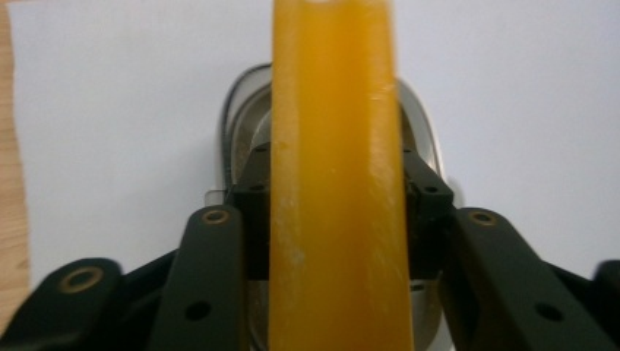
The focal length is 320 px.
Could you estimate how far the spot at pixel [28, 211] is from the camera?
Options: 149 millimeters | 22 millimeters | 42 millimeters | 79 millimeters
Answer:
149 millimeters
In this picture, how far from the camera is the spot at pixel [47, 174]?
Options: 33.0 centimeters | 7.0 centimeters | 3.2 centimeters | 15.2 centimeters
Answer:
15.2 centimeters
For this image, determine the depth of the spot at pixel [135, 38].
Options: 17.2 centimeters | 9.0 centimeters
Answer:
17.2 centimeters
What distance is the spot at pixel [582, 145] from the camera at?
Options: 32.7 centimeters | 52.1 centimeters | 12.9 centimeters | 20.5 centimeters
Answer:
20.5 centimeters
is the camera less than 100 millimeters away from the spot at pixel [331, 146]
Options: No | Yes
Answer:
Yes
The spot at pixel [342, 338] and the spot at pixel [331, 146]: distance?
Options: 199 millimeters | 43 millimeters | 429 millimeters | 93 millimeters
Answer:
43 millimeters
